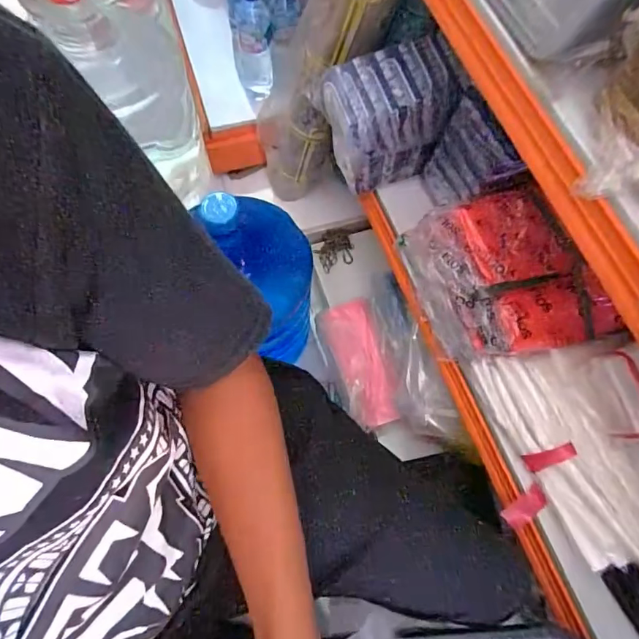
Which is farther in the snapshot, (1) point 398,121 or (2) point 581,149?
(1) point 398,121

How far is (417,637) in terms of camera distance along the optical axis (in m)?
0.43

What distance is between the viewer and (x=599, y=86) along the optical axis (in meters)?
0.35

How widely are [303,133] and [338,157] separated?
6.33 inches

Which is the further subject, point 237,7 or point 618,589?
point 237,7

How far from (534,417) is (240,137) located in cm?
78.8

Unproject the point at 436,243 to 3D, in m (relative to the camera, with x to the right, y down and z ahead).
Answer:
(0.152, -0.098, 0.569)

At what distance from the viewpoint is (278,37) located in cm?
87.0

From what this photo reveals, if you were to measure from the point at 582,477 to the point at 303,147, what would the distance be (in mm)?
721

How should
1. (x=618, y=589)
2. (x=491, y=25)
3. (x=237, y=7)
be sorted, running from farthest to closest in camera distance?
(x=237, y=7) > (x=618, y=589) > (x=491, y=25)

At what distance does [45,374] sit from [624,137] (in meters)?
0.41

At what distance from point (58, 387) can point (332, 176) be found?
3.058ft

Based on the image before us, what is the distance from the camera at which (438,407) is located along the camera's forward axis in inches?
27.24

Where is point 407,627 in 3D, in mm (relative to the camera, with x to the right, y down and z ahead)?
(88, 309, 442)

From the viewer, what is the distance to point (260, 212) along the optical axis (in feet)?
2.45

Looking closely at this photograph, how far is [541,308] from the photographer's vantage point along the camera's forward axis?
528mm

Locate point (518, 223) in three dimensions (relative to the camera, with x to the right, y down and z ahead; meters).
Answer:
(0.266, -0.129, 0.589)

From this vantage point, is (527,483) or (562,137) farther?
(527,483)

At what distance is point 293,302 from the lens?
2.420 ft

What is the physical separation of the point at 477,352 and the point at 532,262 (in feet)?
0.44

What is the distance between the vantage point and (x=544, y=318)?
1.735 feet

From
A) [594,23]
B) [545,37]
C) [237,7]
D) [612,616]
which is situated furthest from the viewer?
[237,7]

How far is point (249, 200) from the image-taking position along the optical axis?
75.1 centimetres
